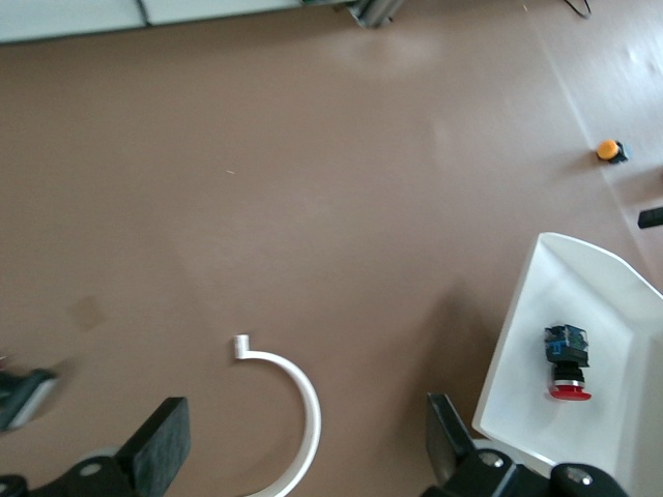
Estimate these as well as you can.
Q: With 10 cm more along my pointing direction, would I still be short of the white curved strip? Answer yes or no.
A: yes
Q: Relative to the claw's center line in the wrist camera, how far up or down is the white curved strip?
A: Approximately 19.6 cm down.
Q: Relative to the gripper, is the white curved strip on the left? Answer yes or no.
A: yes
